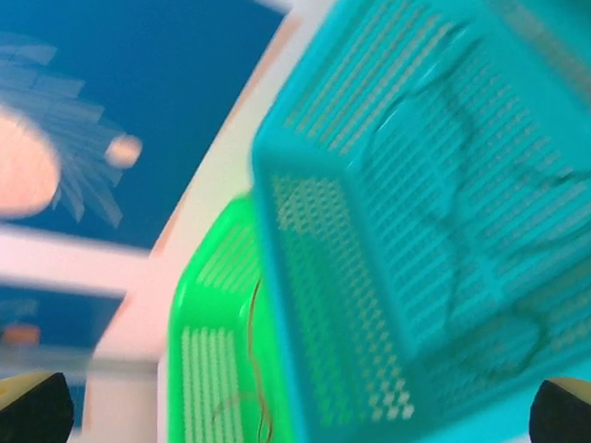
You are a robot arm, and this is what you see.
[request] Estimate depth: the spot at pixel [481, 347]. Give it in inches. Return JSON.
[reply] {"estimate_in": 12.9}
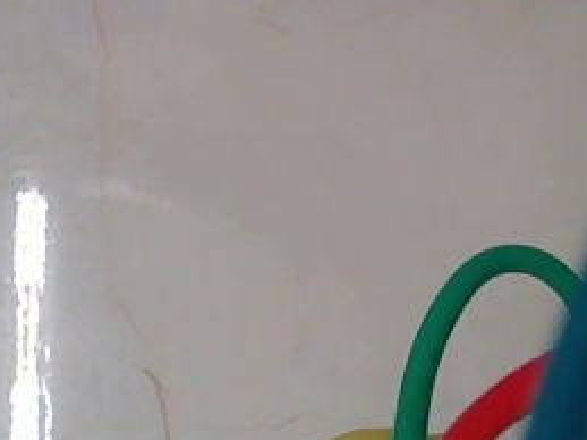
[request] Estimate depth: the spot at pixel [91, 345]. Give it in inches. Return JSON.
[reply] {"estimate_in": 9.6}
